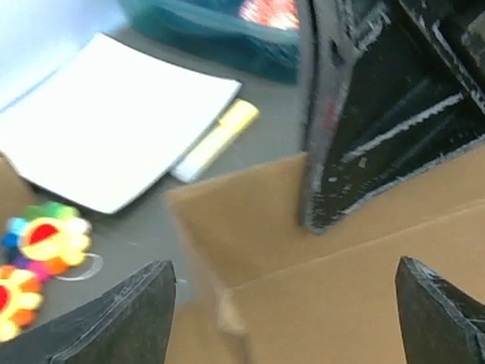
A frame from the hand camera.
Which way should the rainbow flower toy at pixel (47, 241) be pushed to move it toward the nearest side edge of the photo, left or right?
left
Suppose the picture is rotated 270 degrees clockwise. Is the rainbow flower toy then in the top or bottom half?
bottom
